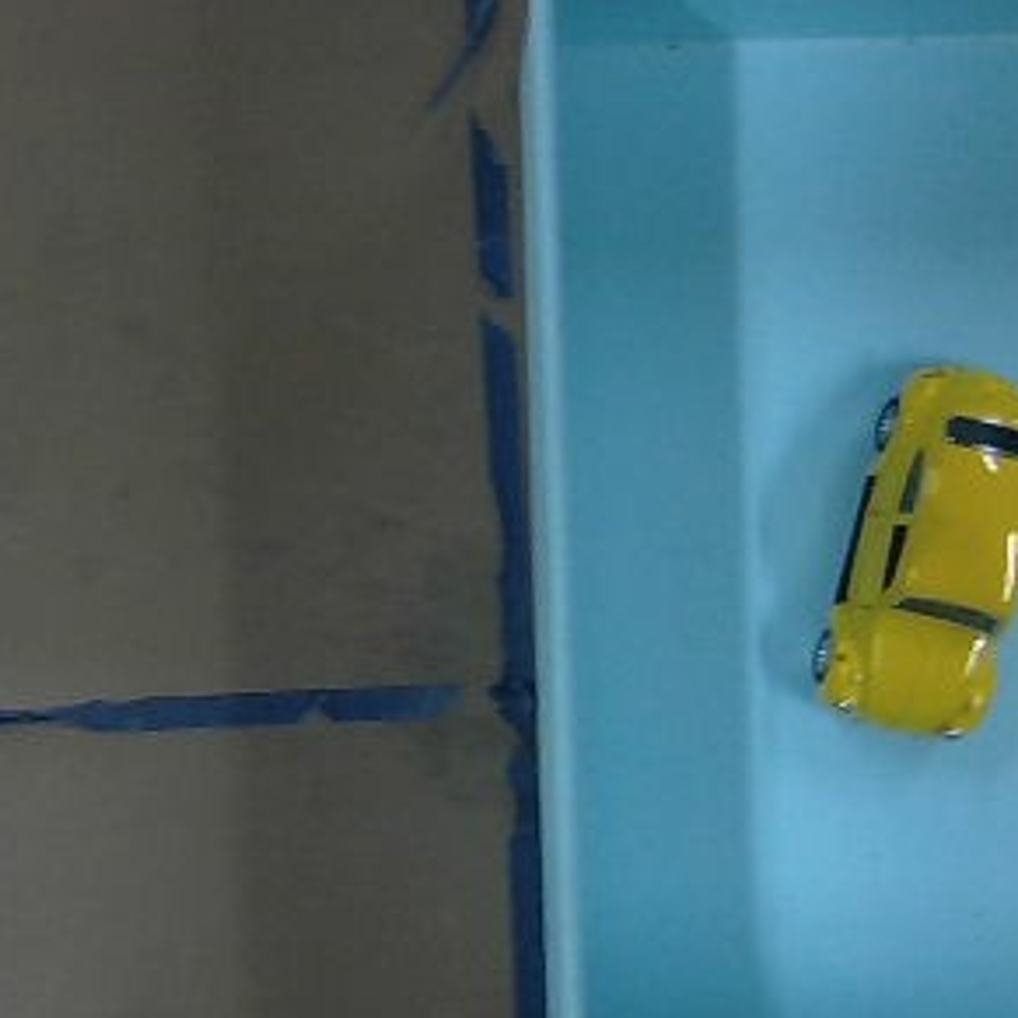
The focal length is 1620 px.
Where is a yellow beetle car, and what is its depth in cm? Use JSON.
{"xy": [928, 547], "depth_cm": 44.1}
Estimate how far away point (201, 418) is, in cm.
47.5
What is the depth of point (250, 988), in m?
0.486
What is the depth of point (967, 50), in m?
0.467
